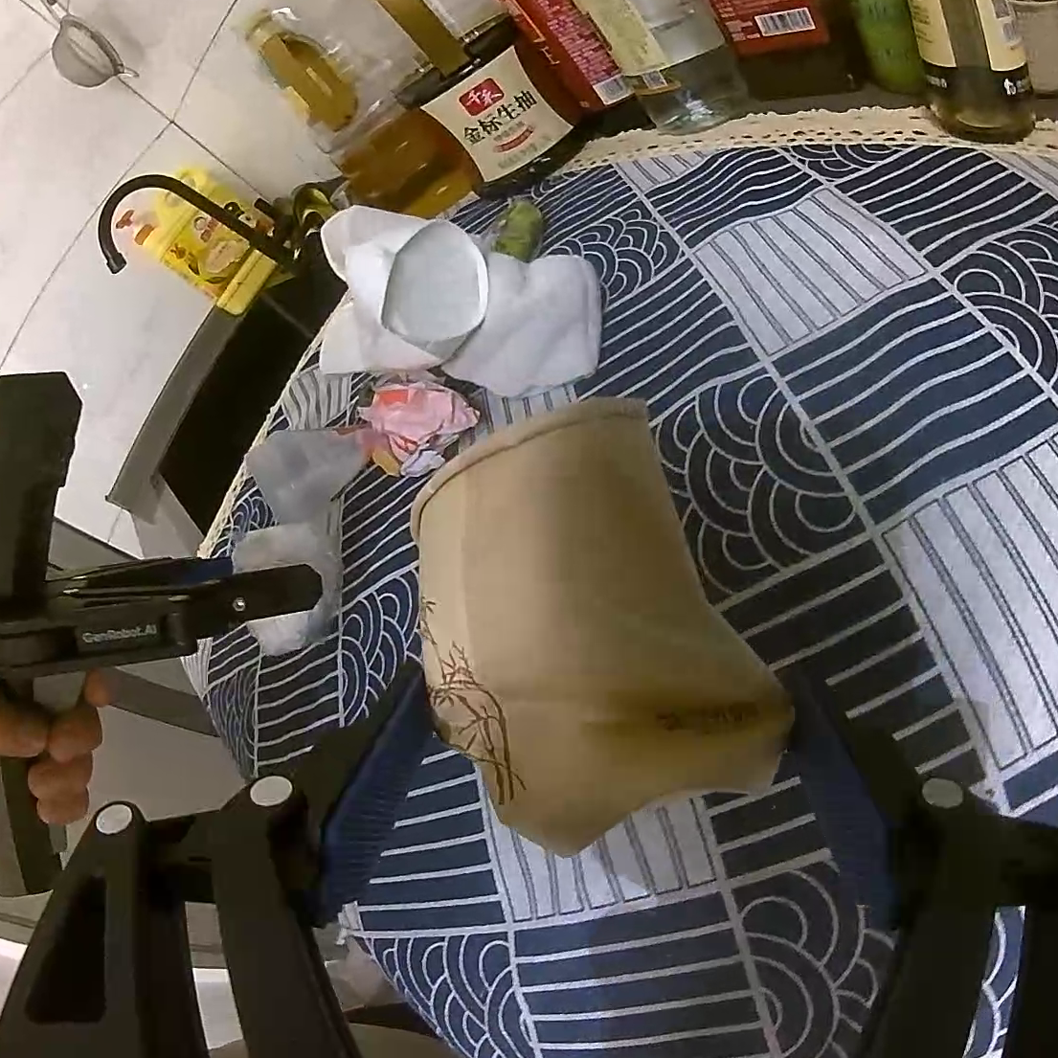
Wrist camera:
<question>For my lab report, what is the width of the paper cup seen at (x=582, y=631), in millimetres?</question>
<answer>~55 mm</answer>
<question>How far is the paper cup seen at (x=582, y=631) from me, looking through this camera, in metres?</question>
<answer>~0.095 m</answer>
